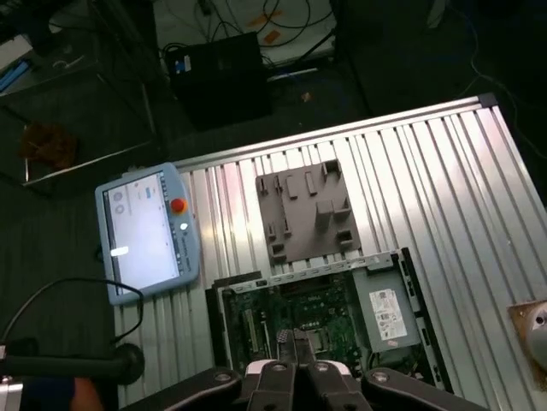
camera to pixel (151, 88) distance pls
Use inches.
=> 79.3 inches.
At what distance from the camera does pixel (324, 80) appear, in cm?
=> 189.8 centimetres.
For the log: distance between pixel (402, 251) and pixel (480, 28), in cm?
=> 198.4 centimetres.
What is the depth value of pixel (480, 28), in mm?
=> 1916 millimetres.
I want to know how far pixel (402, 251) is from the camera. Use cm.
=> 58.2 centimetres.
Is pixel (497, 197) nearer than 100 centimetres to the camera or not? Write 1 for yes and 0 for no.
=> 1
